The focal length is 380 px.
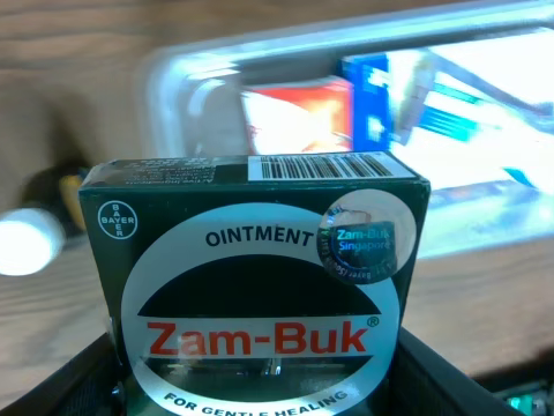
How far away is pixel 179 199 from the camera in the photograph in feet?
0.207

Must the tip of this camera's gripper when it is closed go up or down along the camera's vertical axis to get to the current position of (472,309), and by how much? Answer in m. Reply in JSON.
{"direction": "down", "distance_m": 0.065}

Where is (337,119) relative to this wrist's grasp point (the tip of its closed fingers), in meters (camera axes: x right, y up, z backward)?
(0.048, 0.092, -0.157)

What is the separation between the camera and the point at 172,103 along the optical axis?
0.270 metres

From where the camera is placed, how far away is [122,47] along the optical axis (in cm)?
25.3

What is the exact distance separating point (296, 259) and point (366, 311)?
0.71 inches

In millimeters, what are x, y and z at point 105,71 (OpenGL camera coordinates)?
(-122, 97, -255)

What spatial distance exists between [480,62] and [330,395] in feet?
0.902

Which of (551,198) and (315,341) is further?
(551,198)

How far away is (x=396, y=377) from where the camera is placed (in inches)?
3.21

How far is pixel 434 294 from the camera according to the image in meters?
0.366

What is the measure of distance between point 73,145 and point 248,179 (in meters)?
0.251

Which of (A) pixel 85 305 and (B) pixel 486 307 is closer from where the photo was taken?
(A) pixel 85 305

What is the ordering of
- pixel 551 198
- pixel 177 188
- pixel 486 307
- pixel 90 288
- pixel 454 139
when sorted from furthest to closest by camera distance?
pixel 486 307, pixel 551 198, pixel 90 288, pixel 454 139, pixel 177 188

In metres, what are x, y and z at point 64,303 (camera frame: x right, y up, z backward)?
(-0.180, -0.081, -0.301)

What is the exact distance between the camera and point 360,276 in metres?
0.071

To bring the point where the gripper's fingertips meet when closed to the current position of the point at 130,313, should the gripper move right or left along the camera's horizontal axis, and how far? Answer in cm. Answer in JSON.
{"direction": "left", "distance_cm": 2.0}

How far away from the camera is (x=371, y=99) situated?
0.262 metres

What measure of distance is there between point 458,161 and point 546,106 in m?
0.091

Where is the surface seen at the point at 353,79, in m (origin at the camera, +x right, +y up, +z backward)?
(0.051, 0.087, -0.258)

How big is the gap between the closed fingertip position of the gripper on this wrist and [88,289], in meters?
0.257

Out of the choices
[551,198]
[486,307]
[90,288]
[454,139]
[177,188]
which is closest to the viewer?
[177,188]

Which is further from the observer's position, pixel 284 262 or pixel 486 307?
pixel 486 307

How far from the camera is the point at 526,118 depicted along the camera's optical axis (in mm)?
262

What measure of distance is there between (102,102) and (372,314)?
0.839 ft

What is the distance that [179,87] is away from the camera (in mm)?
268

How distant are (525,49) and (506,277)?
208mm
